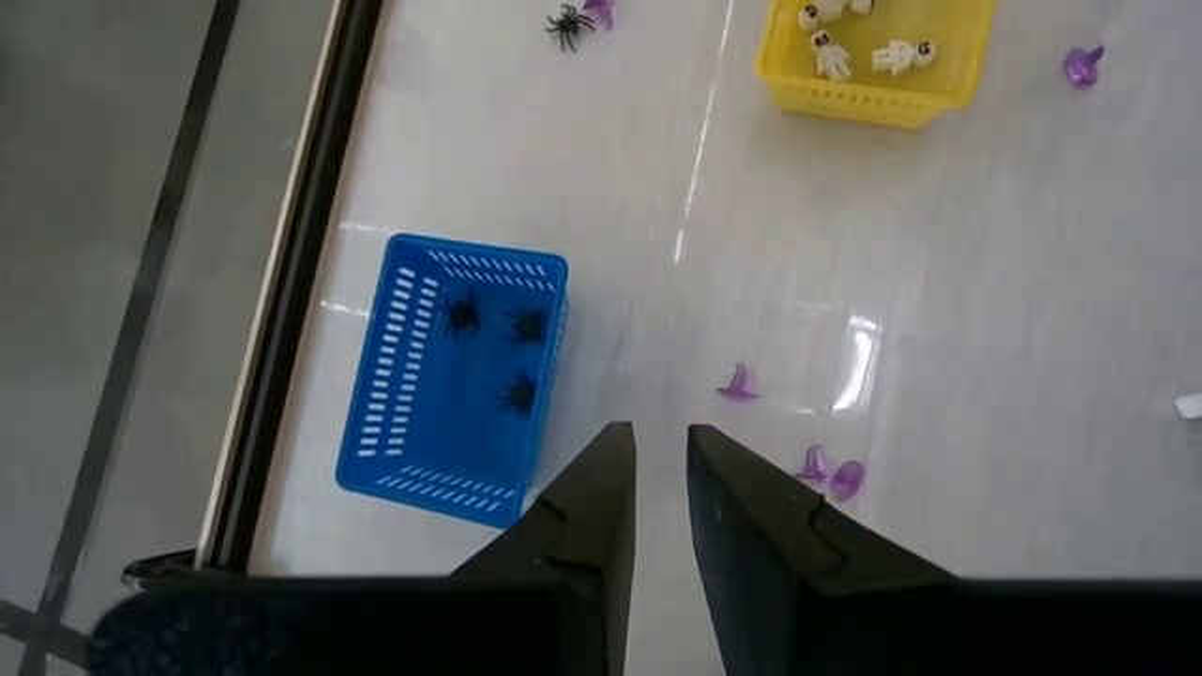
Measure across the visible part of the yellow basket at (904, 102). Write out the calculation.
True span ≈ 11.2 cm
Edges: (757, 64), (981, 64)
Span in the image = 981 − 757 = 224 px
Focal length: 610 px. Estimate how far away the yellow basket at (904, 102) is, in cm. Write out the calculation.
Depth = focal length × true span ÷ span in the image = 610 × 11.2 ÷ 224 = 30.5 cm
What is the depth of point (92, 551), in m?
1.418
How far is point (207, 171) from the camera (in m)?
1.490
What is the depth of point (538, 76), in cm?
41.9
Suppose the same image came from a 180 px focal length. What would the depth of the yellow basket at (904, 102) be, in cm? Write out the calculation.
Depth = focal length × true span ÷ span in the image = 180 × 11.2 ÷ 224 = 9.0 cm
